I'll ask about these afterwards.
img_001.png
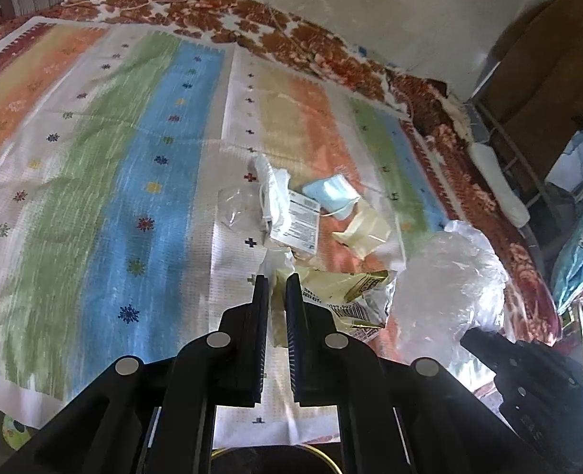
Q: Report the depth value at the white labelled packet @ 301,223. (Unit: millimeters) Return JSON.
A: {"estimate_mm": 416}
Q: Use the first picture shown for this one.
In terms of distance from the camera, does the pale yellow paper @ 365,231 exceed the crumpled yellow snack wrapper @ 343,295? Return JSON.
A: {"estimate": true}
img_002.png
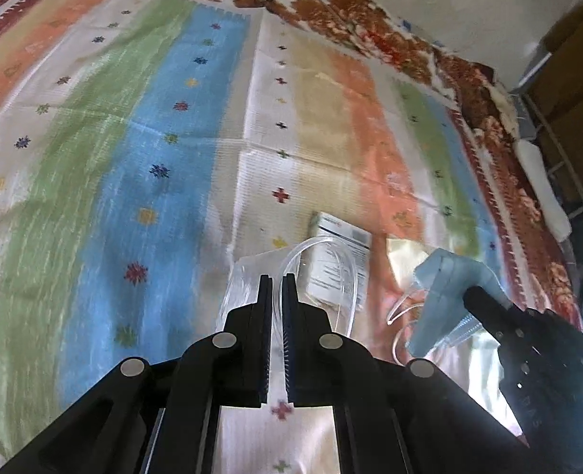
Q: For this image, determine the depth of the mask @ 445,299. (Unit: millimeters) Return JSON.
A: {"estimate_mm": 179}
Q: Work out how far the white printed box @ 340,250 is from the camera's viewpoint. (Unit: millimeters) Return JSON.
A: {"estimate_mm": 314}
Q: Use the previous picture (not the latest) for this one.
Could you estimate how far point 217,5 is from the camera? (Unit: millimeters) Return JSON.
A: {"estimate_mm": 773}
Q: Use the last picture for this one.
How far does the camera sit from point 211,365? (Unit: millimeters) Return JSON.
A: {"estimate_mm": 64}
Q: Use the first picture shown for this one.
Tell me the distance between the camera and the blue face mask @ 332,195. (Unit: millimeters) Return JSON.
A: {"estimate_mm": 442}
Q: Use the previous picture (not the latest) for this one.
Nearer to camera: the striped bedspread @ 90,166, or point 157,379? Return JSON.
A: {"estimate": "point 157,379"}
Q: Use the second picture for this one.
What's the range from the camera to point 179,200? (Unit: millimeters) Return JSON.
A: {"estimate_mm": 287}
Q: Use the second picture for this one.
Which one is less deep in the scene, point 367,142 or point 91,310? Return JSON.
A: {"estimate": "point 91,310"}
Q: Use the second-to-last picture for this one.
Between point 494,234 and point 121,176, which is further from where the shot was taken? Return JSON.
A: {"estimate": "point 494,234"}
